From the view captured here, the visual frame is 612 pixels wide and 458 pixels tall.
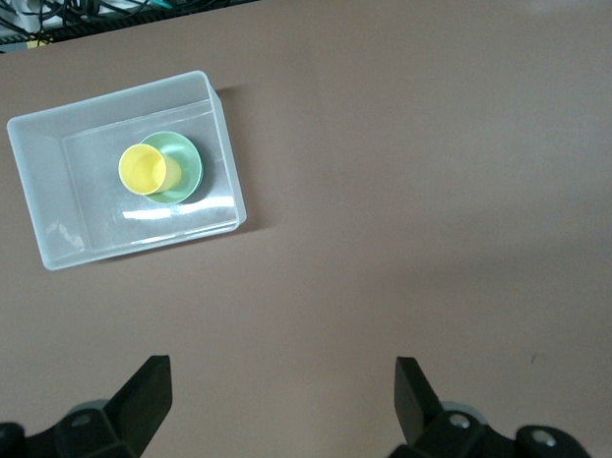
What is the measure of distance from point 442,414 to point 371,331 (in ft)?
1.88

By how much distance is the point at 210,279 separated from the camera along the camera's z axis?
676 mm

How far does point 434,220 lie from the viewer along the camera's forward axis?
0.65 metres

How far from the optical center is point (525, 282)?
0.64m

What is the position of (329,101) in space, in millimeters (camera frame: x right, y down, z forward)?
(39, -215, 648)

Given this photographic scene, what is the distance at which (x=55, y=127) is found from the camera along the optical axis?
2.087 ft

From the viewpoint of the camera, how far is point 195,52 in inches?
25.94

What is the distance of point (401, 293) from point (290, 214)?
23.5 centimetres

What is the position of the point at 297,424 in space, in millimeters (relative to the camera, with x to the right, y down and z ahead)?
(-15, 353, 679)

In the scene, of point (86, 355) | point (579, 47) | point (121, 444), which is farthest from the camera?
point (86, 355)

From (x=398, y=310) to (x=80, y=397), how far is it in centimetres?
61.1

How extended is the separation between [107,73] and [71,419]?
712mm

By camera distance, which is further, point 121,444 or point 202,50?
point 202,50

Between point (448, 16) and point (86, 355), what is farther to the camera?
point (86, 355)

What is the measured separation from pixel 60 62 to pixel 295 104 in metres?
0.42

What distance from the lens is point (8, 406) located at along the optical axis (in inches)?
28.01

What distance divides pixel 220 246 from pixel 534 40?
625 millimetres

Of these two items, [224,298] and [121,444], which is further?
[224,298]

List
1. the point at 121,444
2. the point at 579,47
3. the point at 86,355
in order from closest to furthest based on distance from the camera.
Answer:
the point at 121,444 < the point at 579,47 < the point at 86,355

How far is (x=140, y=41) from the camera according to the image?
66.4cm

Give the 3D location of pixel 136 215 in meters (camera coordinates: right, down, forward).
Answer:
(-0.303, -0.024, 0.681)

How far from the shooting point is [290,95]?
2.138ft

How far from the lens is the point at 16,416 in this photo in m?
0.71
